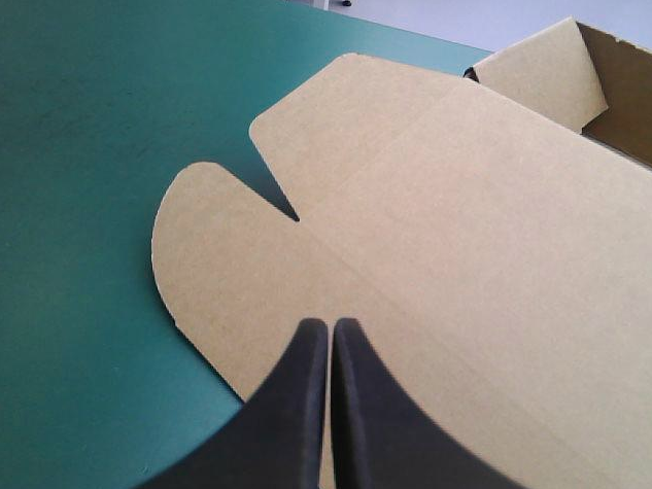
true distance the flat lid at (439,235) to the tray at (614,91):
283 millimeters
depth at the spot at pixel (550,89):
456 millimeters
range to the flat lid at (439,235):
327 millimeters
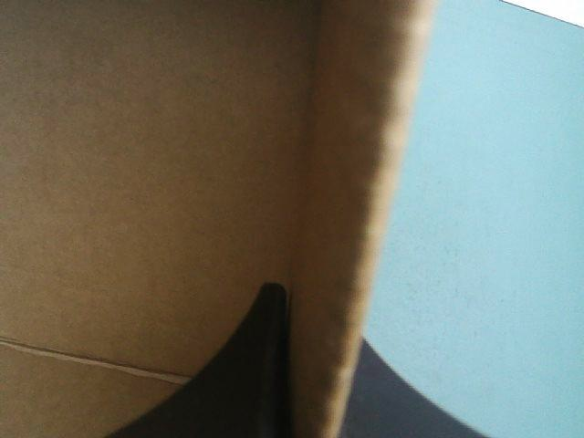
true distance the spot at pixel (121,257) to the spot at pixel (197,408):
127 millimeters
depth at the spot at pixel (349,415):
64 millimeters
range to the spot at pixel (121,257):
180 millimeters
